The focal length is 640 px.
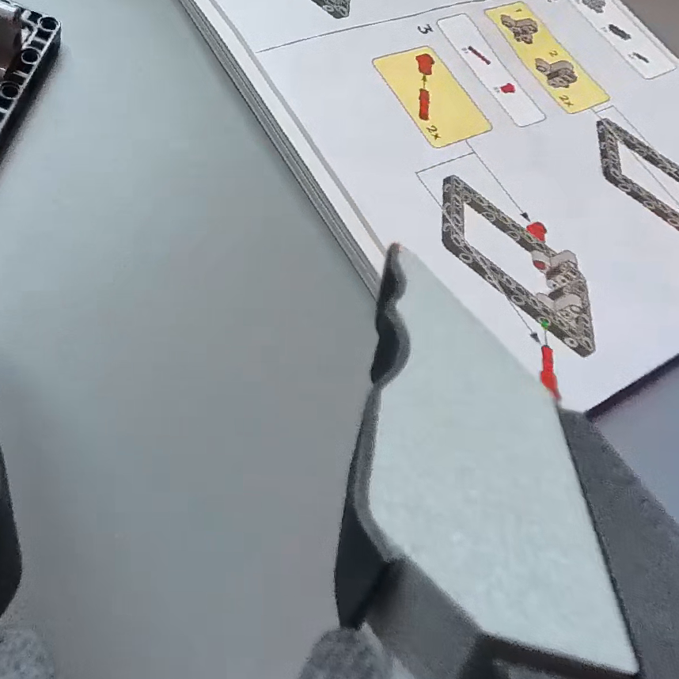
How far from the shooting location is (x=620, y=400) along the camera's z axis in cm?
23.1

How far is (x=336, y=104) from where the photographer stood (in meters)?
0.225

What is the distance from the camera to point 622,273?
0.246 m

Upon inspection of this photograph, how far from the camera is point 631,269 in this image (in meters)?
0.249

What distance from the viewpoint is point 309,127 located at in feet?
0.708

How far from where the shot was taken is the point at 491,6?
0.928ft

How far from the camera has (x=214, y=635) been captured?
150 mm

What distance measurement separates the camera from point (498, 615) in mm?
70
